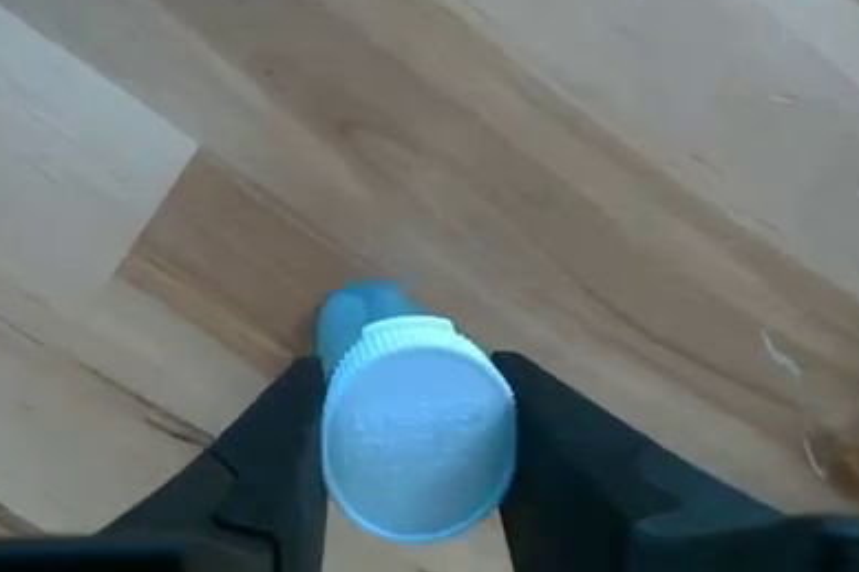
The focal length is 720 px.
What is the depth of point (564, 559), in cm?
7.3
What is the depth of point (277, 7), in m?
0.144
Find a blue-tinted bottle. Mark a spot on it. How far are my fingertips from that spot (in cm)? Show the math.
Where the fingertips would meet: at (412, 386), depth ≈ 10.9 cm
Blue-tinted bottle: at (416, 427), depth ≈ 8.7 cm
Ahead = object depth - fingertip depth = 8.7 - 10.9 = -2.2 cm
Right of the fingertips ≈ -0.2 cm
Down from the fingertips ≈ 0.1 cm
Straight-line distance = √(ahead² + right² + down²) = √((-2.2)² + (-0.2)² + 0.1²) = 2.2 cm
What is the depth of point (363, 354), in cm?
8.8
